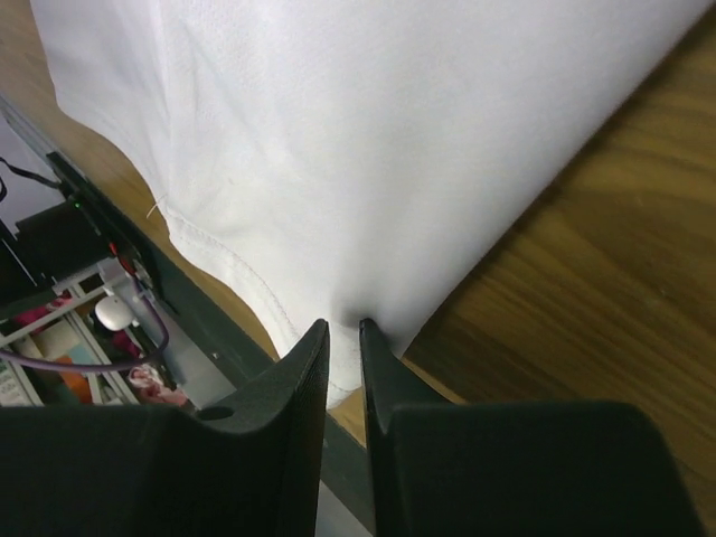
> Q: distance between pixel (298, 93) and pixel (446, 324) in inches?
Straight line: 2.7 in.
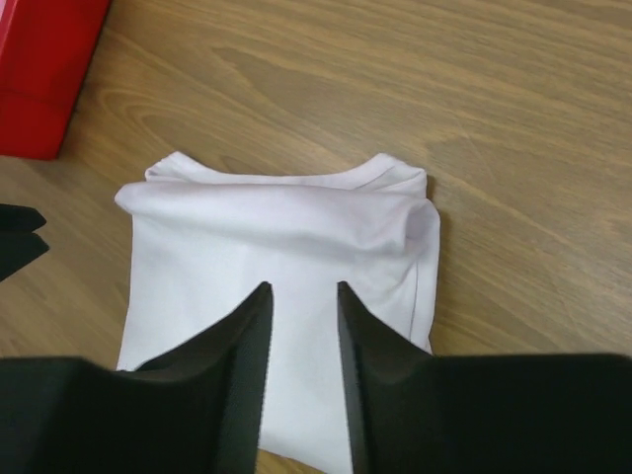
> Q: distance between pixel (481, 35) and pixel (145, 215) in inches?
Straight line: 10.0 in.
